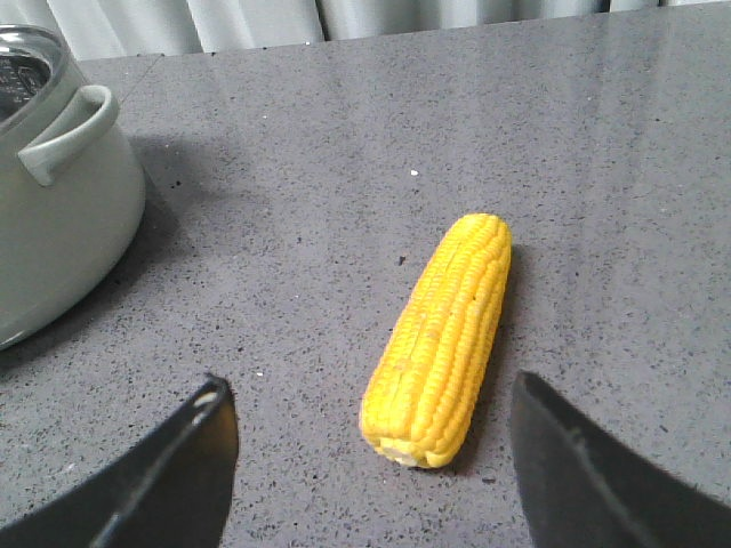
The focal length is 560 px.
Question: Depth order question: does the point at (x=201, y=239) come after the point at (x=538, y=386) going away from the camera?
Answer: Yep

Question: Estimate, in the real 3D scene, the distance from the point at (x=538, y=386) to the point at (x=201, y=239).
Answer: They're about 36.3cm apart.

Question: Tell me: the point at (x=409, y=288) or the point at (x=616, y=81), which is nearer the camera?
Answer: Closer: the point at (x=409, y=288)

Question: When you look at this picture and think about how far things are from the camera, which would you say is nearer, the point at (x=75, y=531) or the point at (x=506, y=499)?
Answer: The point at (x=75, y=531), by the look of it.

